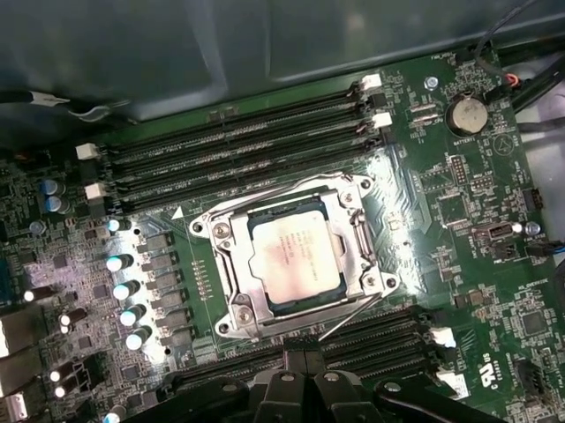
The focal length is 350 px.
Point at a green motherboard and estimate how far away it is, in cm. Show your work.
Position in the image: (459, 203)
Edges: (45, 338), (543, 227)
Apparent size = sqrt((543 - 45)^2 + (338 - 227)^2) = 510 px
Actual size: about 28.0 cm
Distance = focal length * actual size / apparent size = 350 * 28.0 / 510 = 19.2 cm
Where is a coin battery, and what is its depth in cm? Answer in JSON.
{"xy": [465, 114], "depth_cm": 19.2}
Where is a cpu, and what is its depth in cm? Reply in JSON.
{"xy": [293, 256], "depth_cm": 18.2}
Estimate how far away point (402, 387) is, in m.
0.11
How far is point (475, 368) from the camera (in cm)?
19.4
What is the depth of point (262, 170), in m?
0.19
